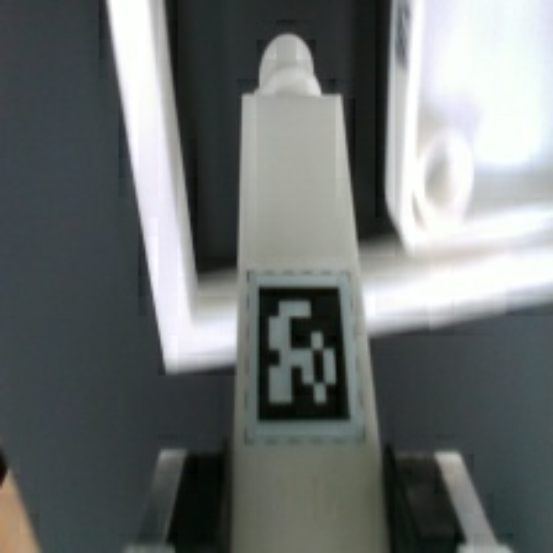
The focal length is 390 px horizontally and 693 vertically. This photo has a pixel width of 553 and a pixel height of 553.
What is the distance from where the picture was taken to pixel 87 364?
276mm

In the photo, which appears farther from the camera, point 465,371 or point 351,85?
point 465,371

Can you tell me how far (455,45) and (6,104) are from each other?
0.874 feet

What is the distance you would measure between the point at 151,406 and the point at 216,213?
0.100m

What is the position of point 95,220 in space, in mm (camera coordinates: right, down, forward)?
(-118, -18, 249)

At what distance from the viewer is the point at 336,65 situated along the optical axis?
0.235m

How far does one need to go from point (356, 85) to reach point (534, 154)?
0.121 m

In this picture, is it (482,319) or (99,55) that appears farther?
(482,319)

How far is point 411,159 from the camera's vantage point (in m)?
0.240

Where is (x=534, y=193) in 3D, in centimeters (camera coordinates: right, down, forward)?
(16.9, -2.9, 26.0)

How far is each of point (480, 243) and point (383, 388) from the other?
0.291ft

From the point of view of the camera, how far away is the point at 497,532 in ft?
1.123

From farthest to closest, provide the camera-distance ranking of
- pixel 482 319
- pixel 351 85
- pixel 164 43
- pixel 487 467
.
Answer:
1. pixel 487 467
2. pixel 482 319
3. pixel 351 85
4. pixel 164 43

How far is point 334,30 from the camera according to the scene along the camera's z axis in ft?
0.753

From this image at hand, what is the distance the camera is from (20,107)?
229 millimetres

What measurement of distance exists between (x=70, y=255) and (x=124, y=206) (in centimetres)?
4.2

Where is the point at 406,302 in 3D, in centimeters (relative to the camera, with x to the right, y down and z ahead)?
(8.2, 1.1, 25.6)

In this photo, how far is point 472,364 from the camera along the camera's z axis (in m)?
0.295

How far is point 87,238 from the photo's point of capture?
25.2cm

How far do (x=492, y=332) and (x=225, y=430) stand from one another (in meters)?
0.203

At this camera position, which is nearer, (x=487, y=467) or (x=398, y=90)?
(x=398, y=90)

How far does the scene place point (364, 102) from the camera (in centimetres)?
24.1

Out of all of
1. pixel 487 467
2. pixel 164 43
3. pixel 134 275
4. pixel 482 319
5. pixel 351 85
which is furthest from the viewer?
pixel 487 467
